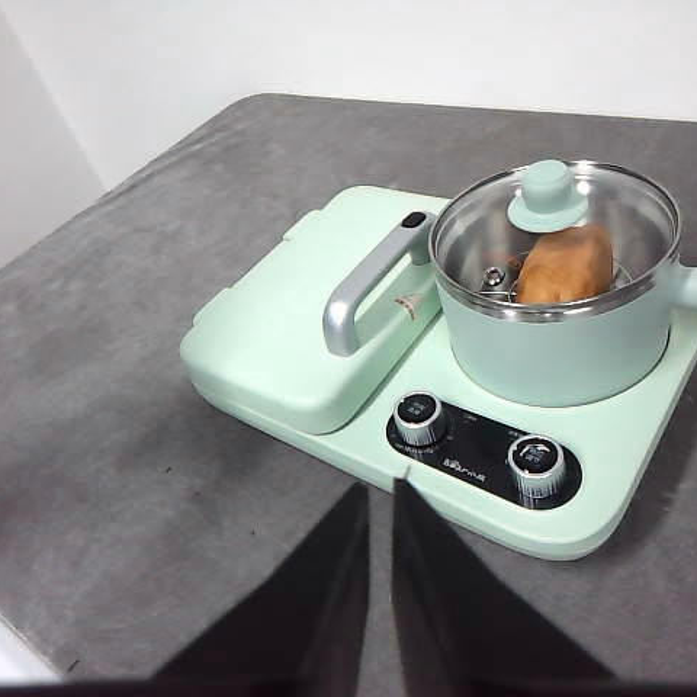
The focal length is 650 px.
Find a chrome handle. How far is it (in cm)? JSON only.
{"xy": [363, 283], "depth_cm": 46.6}
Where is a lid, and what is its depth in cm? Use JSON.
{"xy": [552, 218], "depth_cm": 40.0}
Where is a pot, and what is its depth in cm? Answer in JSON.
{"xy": [564, 340], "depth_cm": 38.9}
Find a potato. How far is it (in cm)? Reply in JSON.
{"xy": [567, 266], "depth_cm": 40.8}
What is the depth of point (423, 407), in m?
0.435
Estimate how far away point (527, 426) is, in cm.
42.9
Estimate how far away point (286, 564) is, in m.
0.090
